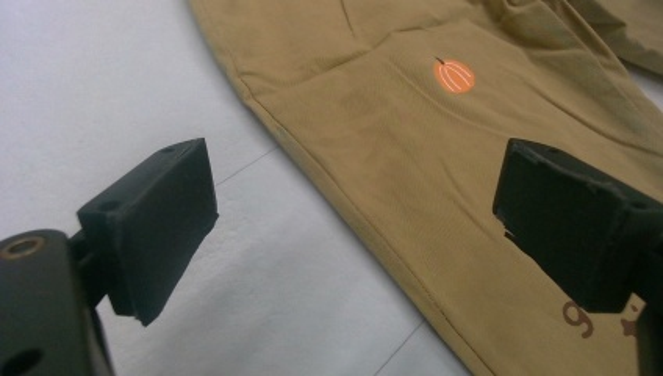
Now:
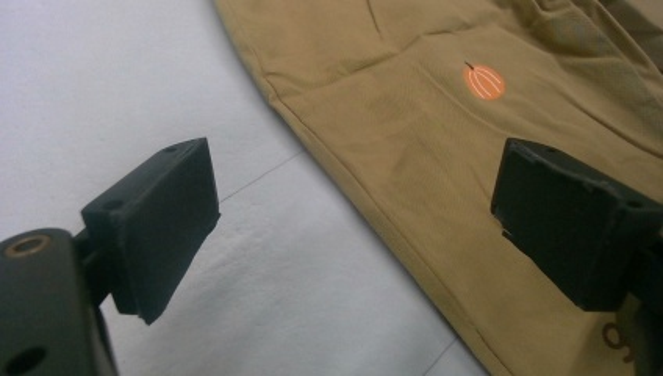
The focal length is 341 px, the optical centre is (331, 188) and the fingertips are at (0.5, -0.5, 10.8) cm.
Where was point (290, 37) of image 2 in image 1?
[264, 37]
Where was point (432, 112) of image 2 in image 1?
[402, 106]
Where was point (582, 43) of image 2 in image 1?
[548, 36]
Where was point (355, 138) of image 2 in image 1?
[327, 133]
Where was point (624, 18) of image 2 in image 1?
[586, 11]
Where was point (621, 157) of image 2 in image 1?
[586, 145]
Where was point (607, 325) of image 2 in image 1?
[566, 303]
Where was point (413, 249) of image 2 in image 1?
[382, 238]
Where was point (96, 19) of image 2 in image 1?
[74, 23]
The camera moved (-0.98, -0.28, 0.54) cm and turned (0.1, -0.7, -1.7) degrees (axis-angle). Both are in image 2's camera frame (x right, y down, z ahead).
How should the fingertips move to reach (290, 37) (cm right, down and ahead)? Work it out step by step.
Same point in image 1: (264, 37)
Lens distortion: small
Corrected for the turn = (264, 37) rotated by (-0.1, 0.7, 1.7) degrees = (273, 36)
Shift in x = 273 - 290 = -17 px
Pixels from centre = 273 - 331 = -58 px
Depth = (focal length * move right - pixels from centre * move ahead) / shift = (341 * (-0.98) - (-58) * 0.54) / (-17) = (-334.18 - (-31.32)) / (-17) = -302.86 / (-17) = 17.8 cm
Right of the camera = (x - centre x) * depth / focal length = (290 - 331) * 17.8 / 341 = -2.1 cm
Down from the camera = (y - centre y) * depth / focal length = (37 - 188) * 17.8 / 341 = -7.9 cm
Offset = (right, down, depth) - fingertips = (-2.1, -7.9, 17.8) - (0.5, -0.5, 10.8) = (-2.6, -7.4, 7.0) cm
Between the fingers? no
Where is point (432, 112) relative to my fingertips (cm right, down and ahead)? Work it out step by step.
Same point in image 1: (402, 106)
Lens distortion: small
Corrected for the turn = (402, 106) rotated by (-0.1, 0.7, 1.7) degrees = (409, 109)
Shift in x = 409 - 432 = -23 px
Pixels from centre = 409 - 331 = 78 px
Depth = (focal length * move right - pixels from centre * move ahead) / shift = (341 * (-0.98) - 78 * 0.54) / (-23) = (-334.18 - 42.12) / (-23) = -376.3 / (-23) = 16.4 cm
Right of the camera = (x - centre x) * depth / focal length = (432 - 331) * 16.4 / 341 = 4.9 cm
Down from the camera = (y - centre y) * depth / focal length = (112 - 188) * 16.4 / 341 = -3.7 cm
Offset = (right, down, depth) - fingertips = (4.9, -3.7, 16.4) - (0.5, -0.5, 10.8) = (4.4, -3.2, 5.6) cm
Between the fingers? no
